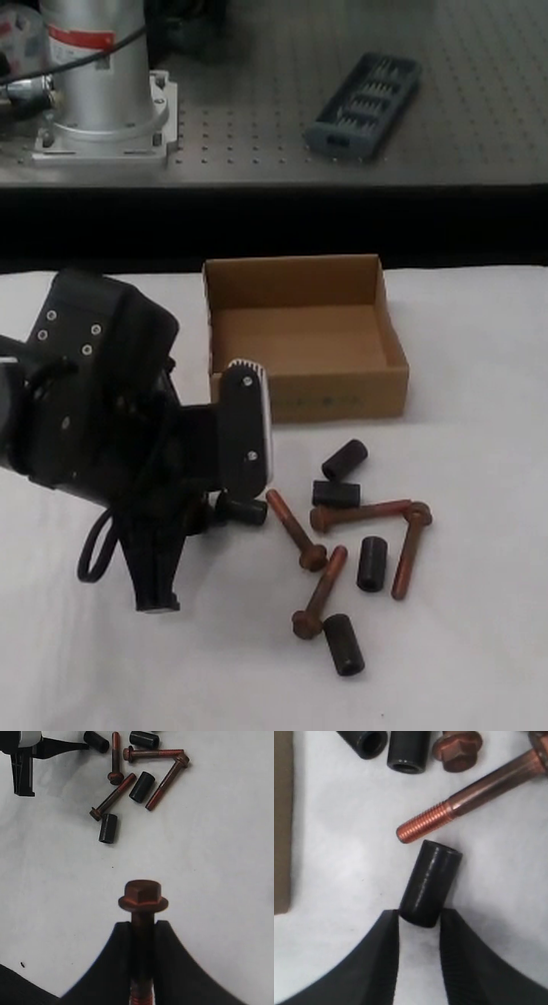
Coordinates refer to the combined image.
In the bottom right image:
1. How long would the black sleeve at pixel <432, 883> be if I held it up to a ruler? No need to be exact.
36 millimetres
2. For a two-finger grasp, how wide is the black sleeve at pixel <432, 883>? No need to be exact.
18 millimetres
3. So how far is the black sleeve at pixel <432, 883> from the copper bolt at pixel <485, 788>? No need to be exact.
46 millimetres
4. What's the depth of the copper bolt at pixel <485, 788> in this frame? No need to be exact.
120 millimetres
